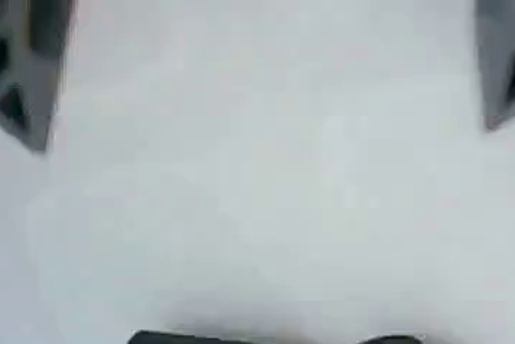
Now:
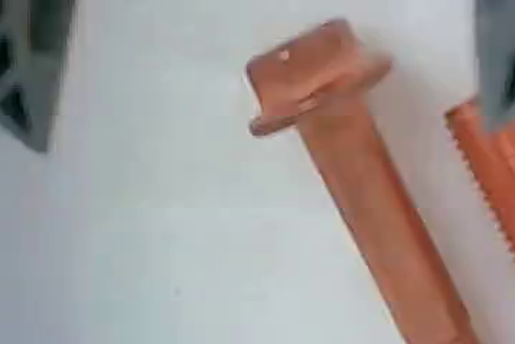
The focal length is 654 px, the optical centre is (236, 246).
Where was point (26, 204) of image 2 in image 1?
out of view
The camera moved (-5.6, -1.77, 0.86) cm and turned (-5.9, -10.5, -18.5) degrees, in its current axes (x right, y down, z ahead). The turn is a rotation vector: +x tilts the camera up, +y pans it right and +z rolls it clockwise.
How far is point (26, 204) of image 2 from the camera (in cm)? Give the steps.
Match in image 1: out of view, so can't triangulate
Estimated depth: about 17.8 cm
